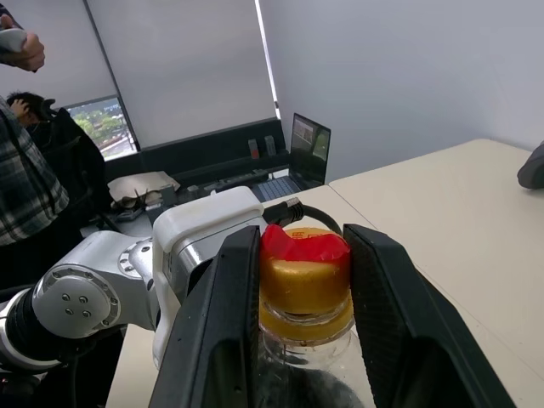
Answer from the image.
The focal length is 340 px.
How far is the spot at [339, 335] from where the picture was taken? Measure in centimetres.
9.6 cm
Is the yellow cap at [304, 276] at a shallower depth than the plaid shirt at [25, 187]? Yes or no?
yes
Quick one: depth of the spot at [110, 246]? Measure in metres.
0.238 m
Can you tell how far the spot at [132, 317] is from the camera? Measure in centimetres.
23.2 cm
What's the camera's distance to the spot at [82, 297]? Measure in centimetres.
22.5 cm
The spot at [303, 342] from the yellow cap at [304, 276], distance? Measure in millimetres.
24 mm
